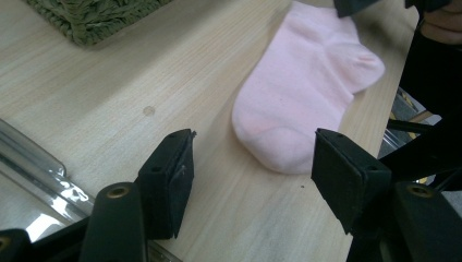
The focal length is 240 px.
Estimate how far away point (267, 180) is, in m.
0.144
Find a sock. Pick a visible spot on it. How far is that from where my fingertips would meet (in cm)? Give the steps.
Where the fingertips would meet: at (253, 144), depth ≈ 11.2 cm
Sock: at (316, 67), depth ≈ 19.1 cm
Ahead = object depth - fingertip depth = 19.1 - 11.2 = 7.9 cm
Right of the fingertips ≈ 5.9 cm
Down from the fingertips ≈ -5.8 cm
Straight-line distance = √(ahead² + right² + down²) = √(7.9² + 5.9² + (-5.8)²) = 11.4 cm
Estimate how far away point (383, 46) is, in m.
0.260
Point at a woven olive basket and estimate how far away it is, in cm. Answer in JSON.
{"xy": [87, 19], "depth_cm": 11.3}
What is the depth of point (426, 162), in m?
0.360
